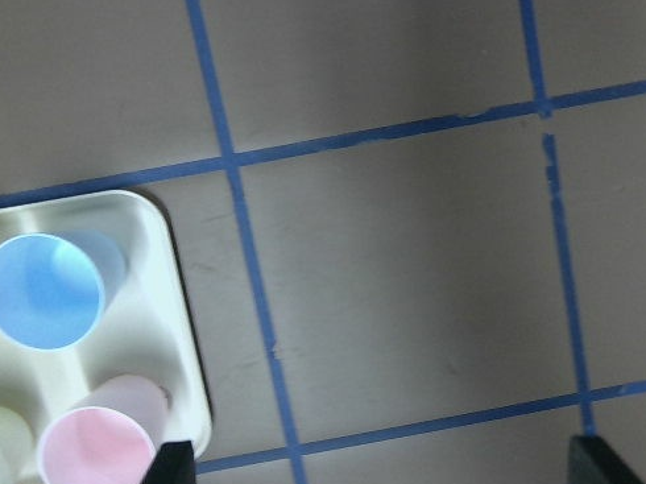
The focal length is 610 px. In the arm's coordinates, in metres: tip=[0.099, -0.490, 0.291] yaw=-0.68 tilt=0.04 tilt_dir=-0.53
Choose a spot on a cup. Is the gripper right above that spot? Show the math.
Cup: pixel (96, 453)
Spot straight below the gripper: (335, 261)
Gap right in the image: about -0.169 m
Gap up in the image: about -0.119 m
Image right, in the arm's axes = (cos(yaw), sin(yaw)) = (cos(-0.68), sin(-0.68)) = (0.778, -0.629)
Image up, in the arm's axes = (-sin(yaw), cos(yaw)) = (0.629, 0.778)
Move = gap right * image right + gap up * image up = -0.169 * (0.778, -0.629) + (-0.119) * (0.629, 0.778) = (-0.206, 0.014) m
Goal = tip + move = (0.099, -0.490) + (-0.206, 0.014) = (-0.107, -0.476) m
Distance to move = sqrt((-0.206)^2 + 0.014^2) = 0.206 m
Lined up (within 0.02 m)? 0.206 >= 0.02, so no
